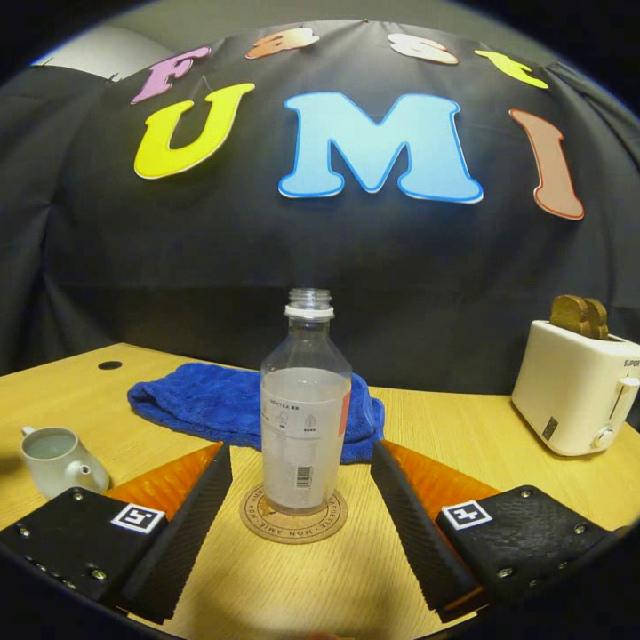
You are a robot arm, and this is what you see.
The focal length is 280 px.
Could you tell me the width of the bottle at (307, 370)?
a: 95 mm b: 56 mm c: 32 mm
b
Which is closer: the coaster at (291, 530), the towel at (204, 401)?
a: the towel b: the coaster
b
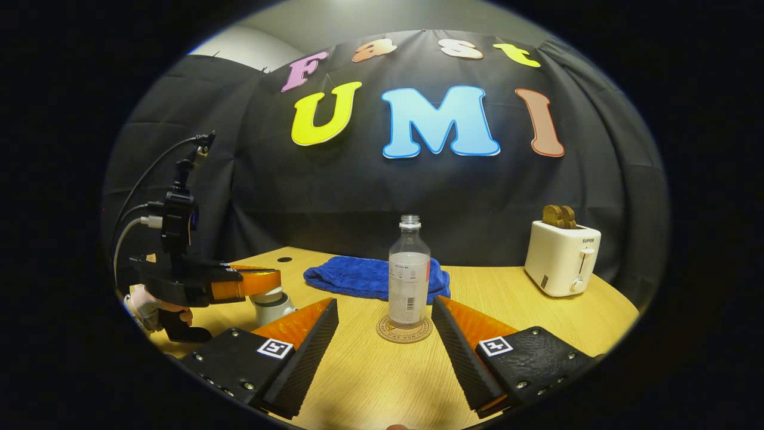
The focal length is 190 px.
Which is closer: the towel at (354, 276), the coaster at (396, 335)?
a: the coaster b: the towel
a
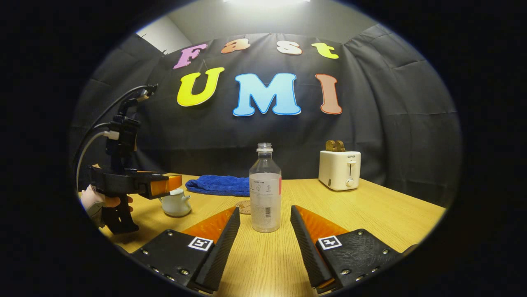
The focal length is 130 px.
Which is closer: the bottle at (264, 171), the coaster at (244, 204)?
a: the bottle b: the coaster
a
